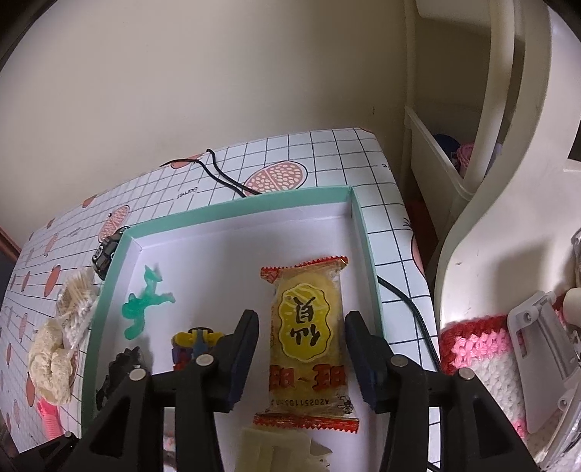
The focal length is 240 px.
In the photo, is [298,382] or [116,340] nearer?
[298,382]

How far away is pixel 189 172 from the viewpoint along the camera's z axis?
0.279 metres

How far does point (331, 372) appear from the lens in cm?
9.2

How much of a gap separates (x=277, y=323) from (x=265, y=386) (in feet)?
0.139

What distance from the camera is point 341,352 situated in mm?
98

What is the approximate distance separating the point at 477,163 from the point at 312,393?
0.187m

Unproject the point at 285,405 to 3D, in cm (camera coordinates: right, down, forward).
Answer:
(-0.3, 7.6, 8.6)

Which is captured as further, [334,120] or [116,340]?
[334,120]

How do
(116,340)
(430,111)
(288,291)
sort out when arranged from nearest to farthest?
(288,291), (116,340), (430,111)

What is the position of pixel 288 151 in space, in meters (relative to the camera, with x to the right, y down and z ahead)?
(-0.003, -0.096, 0.255)

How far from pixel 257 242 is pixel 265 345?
0.077 metres

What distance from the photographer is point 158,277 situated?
0.177 metres

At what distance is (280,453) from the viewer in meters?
0.072

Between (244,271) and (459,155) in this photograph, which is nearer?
(244,271)

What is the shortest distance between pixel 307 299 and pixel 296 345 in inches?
0.94

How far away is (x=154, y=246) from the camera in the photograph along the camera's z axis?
0.663 ft

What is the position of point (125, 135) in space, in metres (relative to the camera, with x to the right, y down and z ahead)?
(-0.294, -0.185, 0.314)

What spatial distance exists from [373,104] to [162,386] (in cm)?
36.5

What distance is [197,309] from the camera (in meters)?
0.153

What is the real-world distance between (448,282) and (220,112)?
346mm

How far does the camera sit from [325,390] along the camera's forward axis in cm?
8.8

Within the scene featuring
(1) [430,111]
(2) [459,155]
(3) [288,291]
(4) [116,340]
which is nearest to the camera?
(3) [288,291]

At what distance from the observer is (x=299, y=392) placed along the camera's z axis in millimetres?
89
